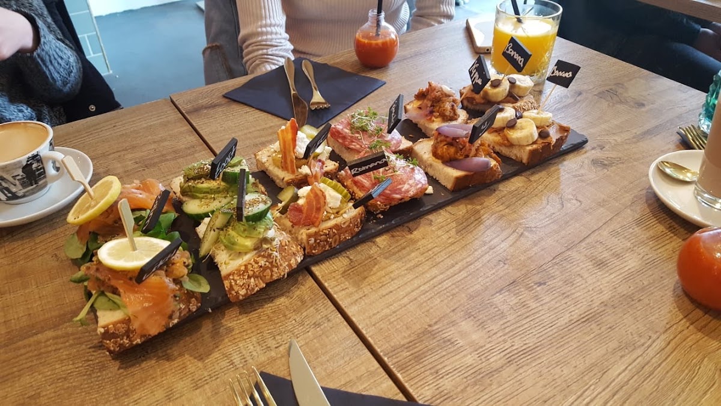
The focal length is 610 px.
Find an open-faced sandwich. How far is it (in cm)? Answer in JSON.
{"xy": [136, 299], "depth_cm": 52.5}
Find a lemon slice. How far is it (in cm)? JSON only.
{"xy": [126, 254], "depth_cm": 53.9}
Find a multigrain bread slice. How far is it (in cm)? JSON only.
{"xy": [255, 263], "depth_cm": 57.5}
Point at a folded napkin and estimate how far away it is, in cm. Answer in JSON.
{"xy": [331, 395], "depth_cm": 49.4}
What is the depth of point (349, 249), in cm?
64.1
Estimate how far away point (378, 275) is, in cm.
60.7
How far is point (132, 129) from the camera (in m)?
0.829
